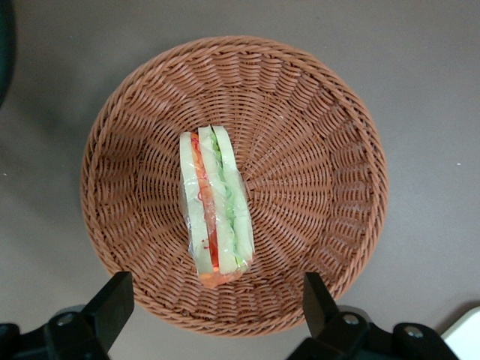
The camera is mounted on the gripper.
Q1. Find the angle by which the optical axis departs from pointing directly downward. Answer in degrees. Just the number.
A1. 8

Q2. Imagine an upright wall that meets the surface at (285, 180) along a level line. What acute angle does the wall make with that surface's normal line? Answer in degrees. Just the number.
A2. 5

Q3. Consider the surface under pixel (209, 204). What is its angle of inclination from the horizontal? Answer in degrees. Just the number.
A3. 44

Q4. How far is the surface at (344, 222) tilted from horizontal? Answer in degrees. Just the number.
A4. 62

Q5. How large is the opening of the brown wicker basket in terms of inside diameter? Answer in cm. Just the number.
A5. 27.2

